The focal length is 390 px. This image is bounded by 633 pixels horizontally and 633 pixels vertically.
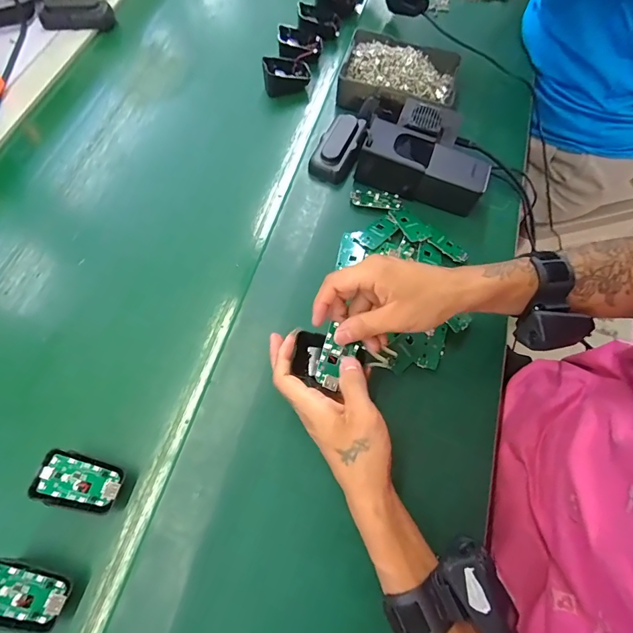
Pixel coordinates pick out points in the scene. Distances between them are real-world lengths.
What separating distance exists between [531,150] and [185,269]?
25.52 inches

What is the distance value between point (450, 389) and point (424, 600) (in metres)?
0.202

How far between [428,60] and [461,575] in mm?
630

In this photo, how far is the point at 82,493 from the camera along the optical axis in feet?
1.140

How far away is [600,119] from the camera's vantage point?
61.9cm

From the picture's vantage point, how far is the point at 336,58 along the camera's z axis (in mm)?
647

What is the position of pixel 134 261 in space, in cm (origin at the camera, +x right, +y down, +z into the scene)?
(-31.2, -9.4, 67.3)

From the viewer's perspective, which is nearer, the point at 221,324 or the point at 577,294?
the point at 577,294

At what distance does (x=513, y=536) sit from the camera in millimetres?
429

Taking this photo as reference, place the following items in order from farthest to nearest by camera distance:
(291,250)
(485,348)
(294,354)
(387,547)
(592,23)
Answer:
(592,23), (291,250), (485,348), (294,354), (387,547)

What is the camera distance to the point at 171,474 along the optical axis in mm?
373

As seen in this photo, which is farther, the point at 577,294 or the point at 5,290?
the point at 5,290

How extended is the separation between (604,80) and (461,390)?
0.539 meters

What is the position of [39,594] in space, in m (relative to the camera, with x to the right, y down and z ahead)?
(-0.226, 0.227, 0.321)

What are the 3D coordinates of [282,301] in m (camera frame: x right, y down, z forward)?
(-0.040, -0.018, 0.466)

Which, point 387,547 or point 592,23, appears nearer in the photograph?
point 387,547

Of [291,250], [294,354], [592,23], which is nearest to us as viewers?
[294,354]

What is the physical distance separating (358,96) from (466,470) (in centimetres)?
50.0

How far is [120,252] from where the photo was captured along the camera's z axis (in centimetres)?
66.3

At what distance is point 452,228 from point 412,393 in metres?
0.220

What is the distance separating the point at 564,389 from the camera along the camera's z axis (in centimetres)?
48.7

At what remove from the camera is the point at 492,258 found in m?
0.485

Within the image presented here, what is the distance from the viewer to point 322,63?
0.637 metres
